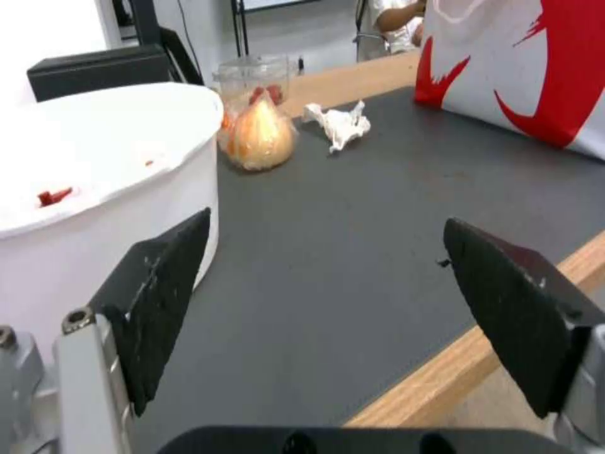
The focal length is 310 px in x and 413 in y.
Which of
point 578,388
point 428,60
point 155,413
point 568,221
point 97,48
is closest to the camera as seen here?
point 578,388

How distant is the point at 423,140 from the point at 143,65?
1.537 ft

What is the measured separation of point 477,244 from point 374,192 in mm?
229

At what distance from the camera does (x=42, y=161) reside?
0.951 ft

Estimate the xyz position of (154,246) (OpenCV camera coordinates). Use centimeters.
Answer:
(-4.7, 0.5, 9.9)

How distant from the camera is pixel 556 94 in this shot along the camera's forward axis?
339mm

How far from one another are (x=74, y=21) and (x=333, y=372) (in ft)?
2.245

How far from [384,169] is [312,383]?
239 mm

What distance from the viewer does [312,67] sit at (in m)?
3.207

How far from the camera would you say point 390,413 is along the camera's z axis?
16.7cm

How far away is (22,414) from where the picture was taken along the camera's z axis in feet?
0.233

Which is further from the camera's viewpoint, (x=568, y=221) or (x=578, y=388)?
(x=568, y=221)

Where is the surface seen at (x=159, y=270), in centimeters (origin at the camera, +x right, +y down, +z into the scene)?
(-4.2, 1.0, 9.2)

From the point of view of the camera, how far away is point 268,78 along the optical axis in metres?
0.587

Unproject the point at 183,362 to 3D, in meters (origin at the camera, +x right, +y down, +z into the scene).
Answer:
(-0.075, 0.065, 0.196)

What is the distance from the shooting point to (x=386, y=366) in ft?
0.607

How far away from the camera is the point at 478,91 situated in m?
0.416

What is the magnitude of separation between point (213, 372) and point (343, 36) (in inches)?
137.52

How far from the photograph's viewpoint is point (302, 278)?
0.244 metres

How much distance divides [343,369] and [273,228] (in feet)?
0.450

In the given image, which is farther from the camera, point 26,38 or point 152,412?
point 26,38

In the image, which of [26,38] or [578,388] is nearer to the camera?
[578,388]

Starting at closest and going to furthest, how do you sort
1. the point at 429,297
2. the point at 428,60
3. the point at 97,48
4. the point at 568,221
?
the point at 429,297 → the point at 568,221 → the point at 428,60 → the point at 97,48
